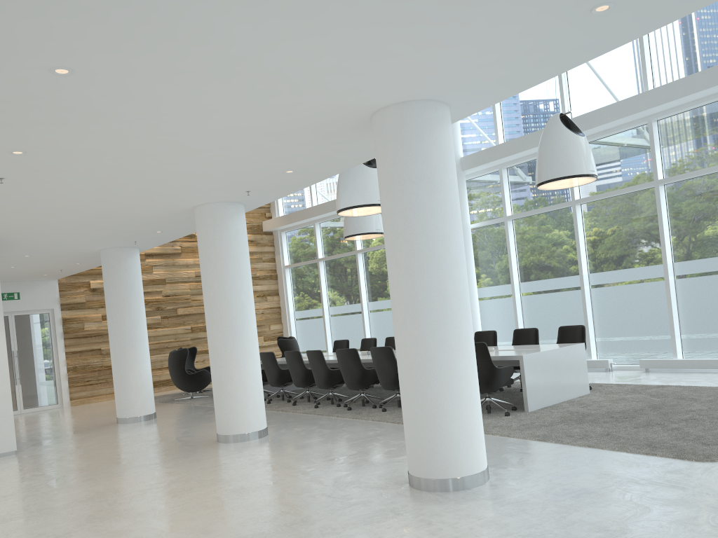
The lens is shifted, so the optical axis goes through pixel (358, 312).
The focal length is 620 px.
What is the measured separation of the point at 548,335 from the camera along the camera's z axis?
12.5 meters

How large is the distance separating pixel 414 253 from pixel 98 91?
2512 millimetres

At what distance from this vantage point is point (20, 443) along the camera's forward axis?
9885mm

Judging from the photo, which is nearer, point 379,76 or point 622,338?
point 379,76

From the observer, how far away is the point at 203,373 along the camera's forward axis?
13658 mm

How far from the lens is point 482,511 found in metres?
4.35

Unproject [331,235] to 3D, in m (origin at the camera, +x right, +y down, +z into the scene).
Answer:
(-0.77, -2.14, 17.38)

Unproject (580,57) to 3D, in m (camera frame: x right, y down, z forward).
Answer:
(1.57, -1.80, 4.39)

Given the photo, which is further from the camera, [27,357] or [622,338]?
[27,357]

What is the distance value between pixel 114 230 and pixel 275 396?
416 cm

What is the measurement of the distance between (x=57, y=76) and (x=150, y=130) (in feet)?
3.91

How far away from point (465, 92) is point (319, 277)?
12933 millimetres

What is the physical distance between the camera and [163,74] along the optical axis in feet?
12.9

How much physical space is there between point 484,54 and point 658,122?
7.71 metres

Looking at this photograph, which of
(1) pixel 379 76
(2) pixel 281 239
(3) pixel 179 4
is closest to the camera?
(3) pixel 179 4

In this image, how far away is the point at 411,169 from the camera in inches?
193

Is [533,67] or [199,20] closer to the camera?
[199,20]

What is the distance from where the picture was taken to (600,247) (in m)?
11.5

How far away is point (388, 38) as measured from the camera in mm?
3756

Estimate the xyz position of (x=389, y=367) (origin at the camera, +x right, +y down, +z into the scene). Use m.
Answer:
(0.45, 0.81, 9.12)

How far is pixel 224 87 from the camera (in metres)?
4.26

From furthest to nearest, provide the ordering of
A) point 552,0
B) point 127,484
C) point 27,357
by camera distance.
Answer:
point 27,357 > point 127,484 > point 552,0

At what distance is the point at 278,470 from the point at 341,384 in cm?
434
